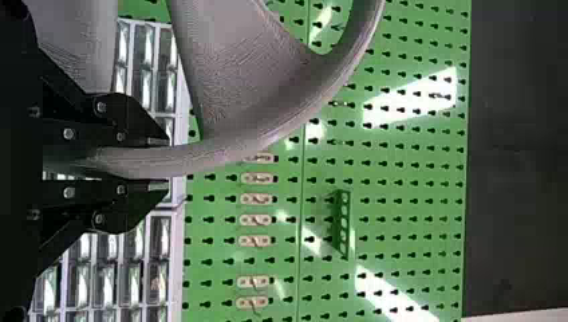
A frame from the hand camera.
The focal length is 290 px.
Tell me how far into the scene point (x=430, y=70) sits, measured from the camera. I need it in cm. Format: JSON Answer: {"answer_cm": 80.2}
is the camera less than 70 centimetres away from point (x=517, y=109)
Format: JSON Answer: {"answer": false}
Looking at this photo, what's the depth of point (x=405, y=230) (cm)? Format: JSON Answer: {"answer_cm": 78.0}
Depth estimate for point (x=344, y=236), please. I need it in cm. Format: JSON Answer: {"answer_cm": 69.1}
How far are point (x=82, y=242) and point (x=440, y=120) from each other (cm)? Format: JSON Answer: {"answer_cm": 87.7}
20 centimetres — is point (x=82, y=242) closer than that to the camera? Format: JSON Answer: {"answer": false}
